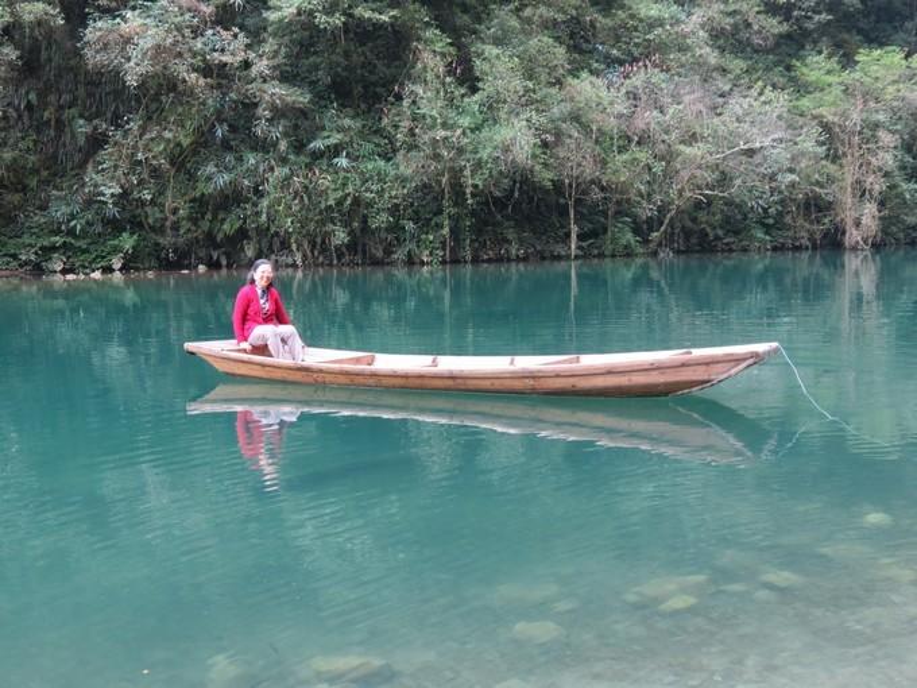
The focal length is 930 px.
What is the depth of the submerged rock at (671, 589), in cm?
420.3
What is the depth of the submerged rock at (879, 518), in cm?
494.9
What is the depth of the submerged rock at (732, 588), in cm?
419.1
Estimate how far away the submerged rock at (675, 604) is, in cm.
403.9
